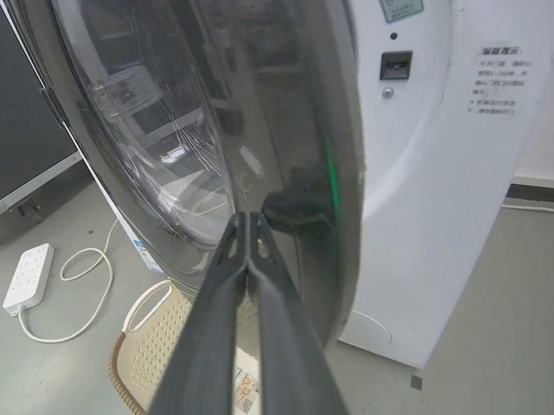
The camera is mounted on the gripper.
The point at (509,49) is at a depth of 193 millimeters.
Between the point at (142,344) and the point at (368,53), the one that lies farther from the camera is the point at (142,344).
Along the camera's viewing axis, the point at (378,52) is 237 millimeters out.
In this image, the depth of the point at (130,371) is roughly 416 millimeters.
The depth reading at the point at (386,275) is 366 millimeters.
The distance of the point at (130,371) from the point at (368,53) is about 522 millimeters.
